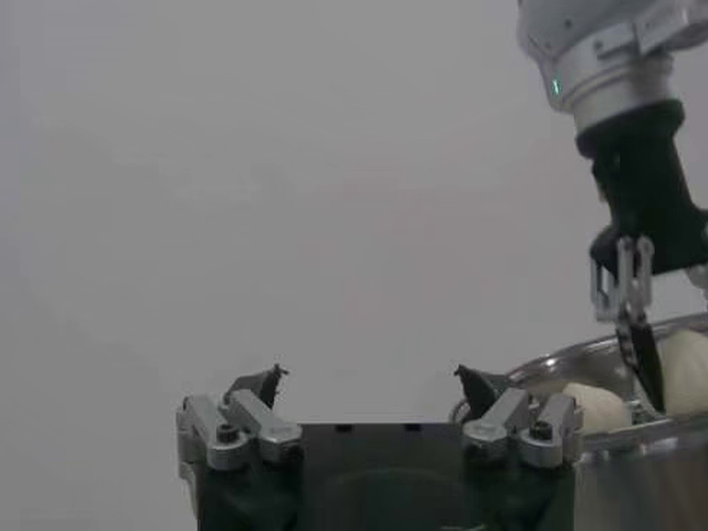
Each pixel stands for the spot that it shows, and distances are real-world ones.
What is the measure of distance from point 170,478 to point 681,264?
616 mm

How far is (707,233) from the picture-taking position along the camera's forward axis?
0.964 feet

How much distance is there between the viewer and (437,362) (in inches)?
26.26

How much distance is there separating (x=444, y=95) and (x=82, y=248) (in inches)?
21.90

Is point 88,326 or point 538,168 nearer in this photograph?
point 88,326

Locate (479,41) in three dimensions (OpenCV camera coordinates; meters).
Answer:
(0.191, -0.342, 0.726)

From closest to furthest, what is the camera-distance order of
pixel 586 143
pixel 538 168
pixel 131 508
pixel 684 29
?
pixel 684 29
pixel 586 143
pixel 131 508
pixel 538 168

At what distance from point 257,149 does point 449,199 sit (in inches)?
11.20

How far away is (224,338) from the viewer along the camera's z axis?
639 millimetres

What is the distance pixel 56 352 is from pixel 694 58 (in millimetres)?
1067

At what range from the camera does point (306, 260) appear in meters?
0.661

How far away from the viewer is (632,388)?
485 mm

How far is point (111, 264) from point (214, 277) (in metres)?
0.137

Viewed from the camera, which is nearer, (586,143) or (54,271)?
(586,143)

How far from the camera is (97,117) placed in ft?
2.111

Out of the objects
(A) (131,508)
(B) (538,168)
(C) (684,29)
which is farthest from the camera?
(B) (538,168)

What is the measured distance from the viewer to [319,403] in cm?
64.5

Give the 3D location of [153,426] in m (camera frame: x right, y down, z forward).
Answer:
(-0.266, 0.213, 0.619)

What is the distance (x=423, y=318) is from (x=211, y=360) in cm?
29.7

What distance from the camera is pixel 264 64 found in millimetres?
680

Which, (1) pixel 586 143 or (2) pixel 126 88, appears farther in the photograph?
(2) pixel 126 88

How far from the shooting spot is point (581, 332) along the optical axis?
0.695 m

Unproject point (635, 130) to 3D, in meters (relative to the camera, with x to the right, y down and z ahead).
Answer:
(0.171, -0.082, 0.290)
